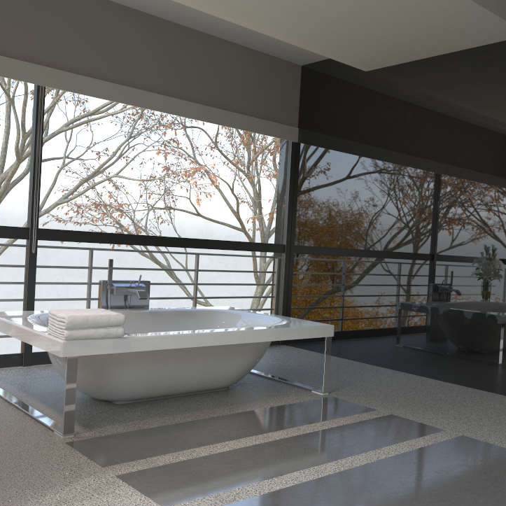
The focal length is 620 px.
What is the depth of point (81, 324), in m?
3.286
